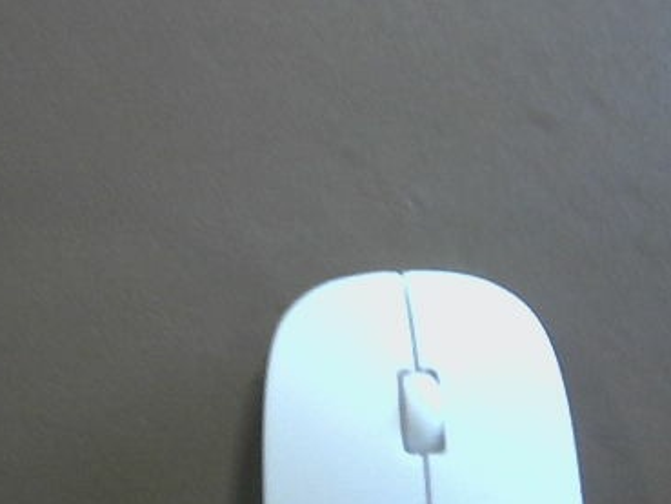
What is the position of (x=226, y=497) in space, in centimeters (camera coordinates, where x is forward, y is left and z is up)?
(16.4, 2.1, -4.8)

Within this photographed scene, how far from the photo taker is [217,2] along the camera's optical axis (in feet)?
0.577

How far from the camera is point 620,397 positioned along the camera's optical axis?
6.90 inches

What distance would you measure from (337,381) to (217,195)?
0.047 m

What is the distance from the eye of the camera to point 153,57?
0.567ft

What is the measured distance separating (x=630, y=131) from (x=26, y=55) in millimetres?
125

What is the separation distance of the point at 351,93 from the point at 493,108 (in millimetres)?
30

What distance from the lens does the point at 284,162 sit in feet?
0.569

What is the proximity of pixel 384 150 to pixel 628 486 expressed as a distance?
8.4 centimetres

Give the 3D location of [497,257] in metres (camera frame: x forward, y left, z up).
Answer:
(0.176, -0.033, -0.001)

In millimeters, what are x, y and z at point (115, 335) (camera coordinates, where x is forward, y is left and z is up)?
(165, 44, -17)

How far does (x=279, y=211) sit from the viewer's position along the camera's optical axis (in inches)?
6.77

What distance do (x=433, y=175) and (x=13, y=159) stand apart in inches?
3.36

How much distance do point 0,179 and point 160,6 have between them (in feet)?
0.158

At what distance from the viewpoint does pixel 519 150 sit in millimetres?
180

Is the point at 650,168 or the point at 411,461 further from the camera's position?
the point at 650,168

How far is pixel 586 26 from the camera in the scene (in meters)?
0.185

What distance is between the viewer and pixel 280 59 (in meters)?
0.176

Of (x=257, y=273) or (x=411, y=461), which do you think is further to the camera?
(x=257, y=273)

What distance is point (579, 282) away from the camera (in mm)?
177

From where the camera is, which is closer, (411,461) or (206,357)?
(411,461)
